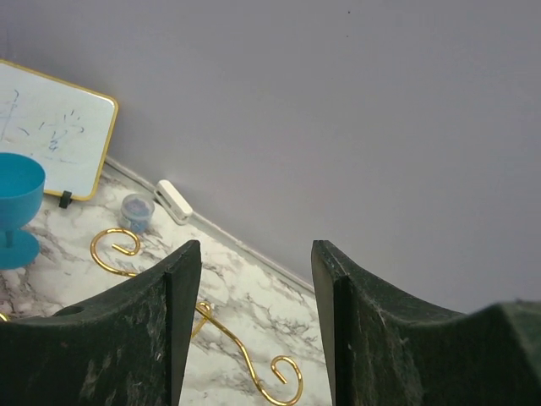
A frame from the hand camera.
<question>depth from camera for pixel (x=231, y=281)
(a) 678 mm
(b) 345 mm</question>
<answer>(a) 678 mm</answer>
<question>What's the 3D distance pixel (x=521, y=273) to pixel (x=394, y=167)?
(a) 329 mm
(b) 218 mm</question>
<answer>(a) 329 mm</answer>
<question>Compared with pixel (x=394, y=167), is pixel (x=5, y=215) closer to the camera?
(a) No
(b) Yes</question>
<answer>(b) Yes</answer>
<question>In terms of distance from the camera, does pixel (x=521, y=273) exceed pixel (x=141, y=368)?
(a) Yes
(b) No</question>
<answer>(a) Yes</answer>
